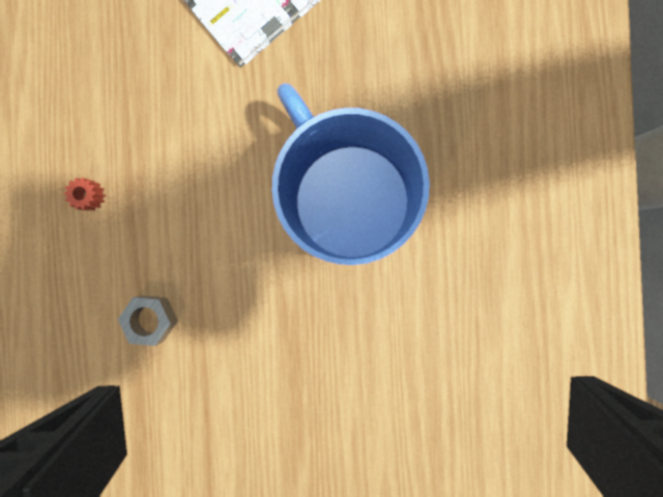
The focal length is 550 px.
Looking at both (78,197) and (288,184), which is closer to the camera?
(288,184)

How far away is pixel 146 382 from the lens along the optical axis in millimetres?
398

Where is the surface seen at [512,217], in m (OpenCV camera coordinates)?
(0.126, -0.021, 0.386)

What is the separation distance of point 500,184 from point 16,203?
34.9 cm

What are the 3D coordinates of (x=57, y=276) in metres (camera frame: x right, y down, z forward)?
(-0.199, 0.021, 0.401)

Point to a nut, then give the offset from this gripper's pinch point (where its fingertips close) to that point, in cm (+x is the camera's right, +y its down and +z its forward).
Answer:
(135, 326), offset (-14.1, 1.7, 26.2)

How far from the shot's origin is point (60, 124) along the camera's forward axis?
0.401m

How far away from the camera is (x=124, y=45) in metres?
0.399

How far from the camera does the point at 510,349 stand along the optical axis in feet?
1.265

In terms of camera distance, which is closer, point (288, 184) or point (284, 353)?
point (288, 184)

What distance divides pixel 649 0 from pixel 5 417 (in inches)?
36.00

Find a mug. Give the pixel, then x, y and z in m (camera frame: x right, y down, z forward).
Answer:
(348, 182), at (0.012, -0.046, 0.387)

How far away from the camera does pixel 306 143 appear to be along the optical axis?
0.319 m

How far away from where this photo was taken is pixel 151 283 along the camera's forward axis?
398mm

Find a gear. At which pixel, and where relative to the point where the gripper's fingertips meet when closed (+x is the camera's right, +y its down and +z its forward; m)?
[79, 193], offset (-0.182, -0.078, 0.267)

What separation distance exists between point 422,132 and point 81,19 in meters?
0.260

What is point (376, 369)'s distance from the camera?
15.35 inches

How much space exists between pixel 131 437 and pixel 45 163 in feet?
0.685

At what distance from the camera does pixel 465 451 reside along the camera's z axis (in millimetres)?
387
